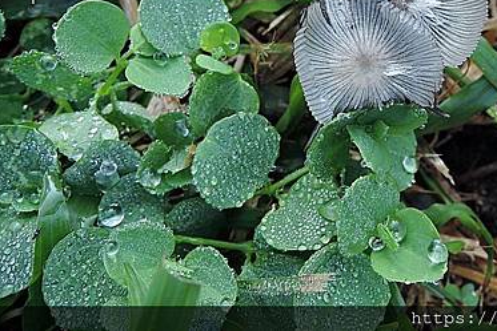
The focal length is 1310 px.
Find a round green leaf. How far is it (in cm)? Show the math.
Position in the image: (235, 160)
Edge pixels: (208, 201), (261, 116)
Apparent size = √((261 − 208)² + (201 − 116)²) = 100 px
Real size ≈ 1.7 cm
Distance = focal length × real size / apparent size = 1310 × 1.7 / 100 = 22.3 cm
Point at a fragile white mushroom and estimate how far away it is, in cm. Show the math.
Position in the image: (363, 57)
Edge pixels: (293, 47), (441, 69)
Apparent size = √((441 − 293)² + (69 − 47)²) = 150 px
Real size ≈ 2.6 cm
Distance = focal length × real size / apparent size = 1310 × 2.6 / 150 = 22.7 cm
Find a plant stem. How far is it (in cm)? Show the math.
Position in the image: (216, 243)
Edge pixels: (173, 238), (253, 249)
Apparent size = √((253 − 173)² + (249 − 238)²) = 81 px
Real size ≈ 1.4 cm
Distance = focal length × real size / apparent size = 1310 × 1.4 / 81 = 22.6 cm
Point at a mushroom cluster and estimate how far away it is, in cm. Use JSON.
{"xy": [377, 7], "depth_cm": 22.5}
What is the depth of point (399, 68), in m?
0.225
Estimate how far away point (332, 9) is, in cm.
22.5
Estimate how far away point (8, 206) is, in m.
0.225
